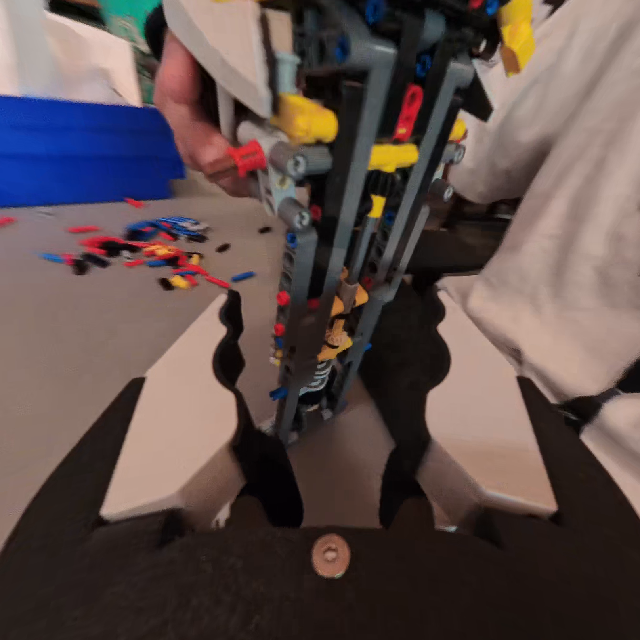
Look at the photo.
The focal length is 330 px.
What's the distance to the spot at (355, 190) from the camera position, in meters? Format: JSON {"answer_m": 0.098}
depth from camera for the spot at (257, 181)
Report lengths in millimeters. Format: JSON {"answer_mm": 101}
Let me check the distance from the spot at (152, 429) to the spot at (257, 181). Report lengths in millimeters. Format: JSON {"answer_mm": 74}
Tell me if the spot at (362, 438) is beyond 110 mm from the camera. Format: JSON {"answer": true}
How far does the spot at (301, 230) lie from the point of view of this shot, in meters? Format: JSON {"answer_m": 0.101}
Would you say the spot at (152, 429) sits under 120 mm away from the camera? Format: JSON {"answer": true}
